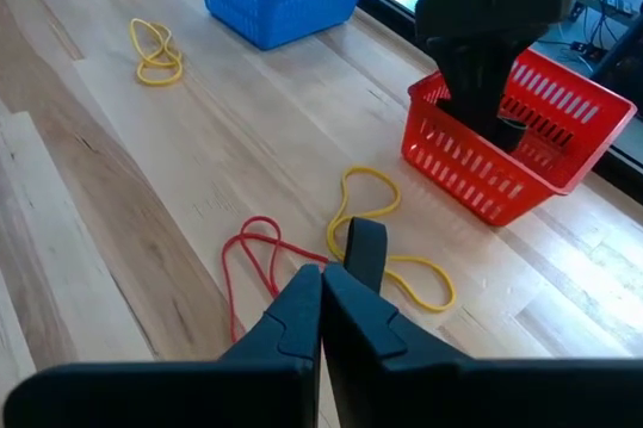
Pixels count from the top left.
> in my own camera frame should I move up or down so I'm pointing straight at the blue basket at pixel <271, 22>
Up.
> in my own camera frame should I move up or down so I'm pointing straight at the red basket at pixel <575, 116>
Up.
> In this picture, the red basket at pixel <575, 116> is left of the gripper or right?
From what I can see, right.
> Moving forward 40 centimeters along where it's aimed, does the hand stay short of the red basket at pixel <575, 116>?
No.
> how far left or right do the fingers have to go to be in line with the blue basket at pixel <271, 22>
(in centimeters)
Roughly 2.5 centimeters left for the blue basket at pixel <271, 22>.
> How far is it, along the gripper's heading, from the fingertips to the blue basket at pixel <271, 22> in centimeters?
27.4 centimeters in the pointing direction.
